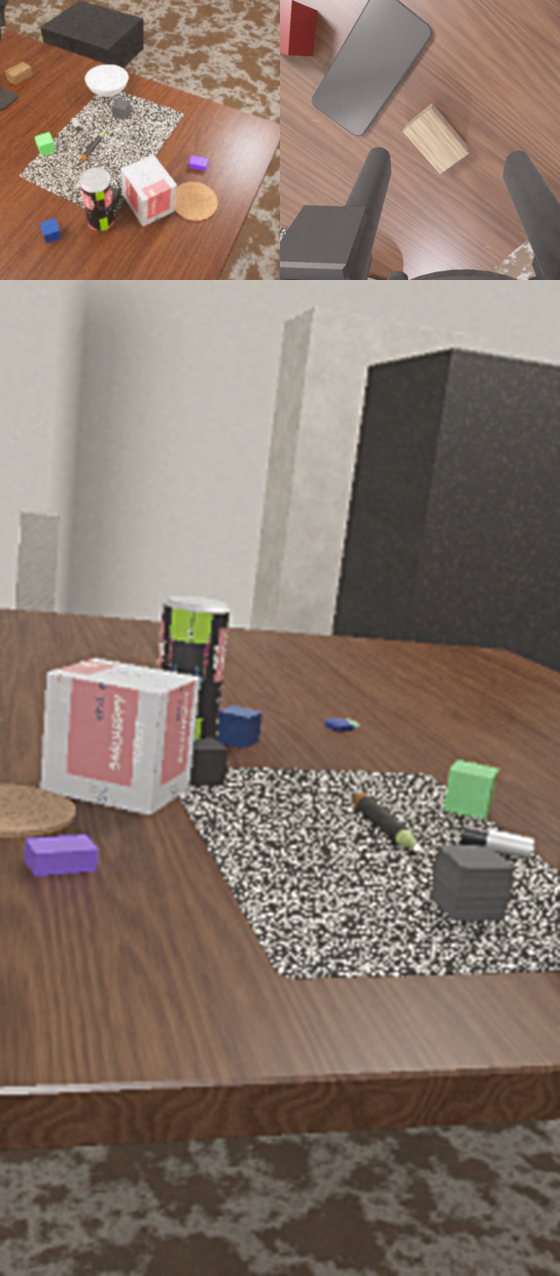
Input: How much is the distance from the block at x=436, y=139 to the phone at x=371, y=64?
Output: 10.1 cm
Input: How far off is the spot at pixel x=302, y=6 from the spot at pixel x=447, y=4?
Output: 13.3 cm
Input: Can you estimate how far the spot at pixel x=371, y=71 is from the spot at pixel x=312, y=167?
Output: 14.1 cm
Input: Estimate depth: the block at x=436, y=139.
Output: 24.7 cm
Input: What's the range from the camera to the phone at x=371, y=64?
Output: 25.3 cm
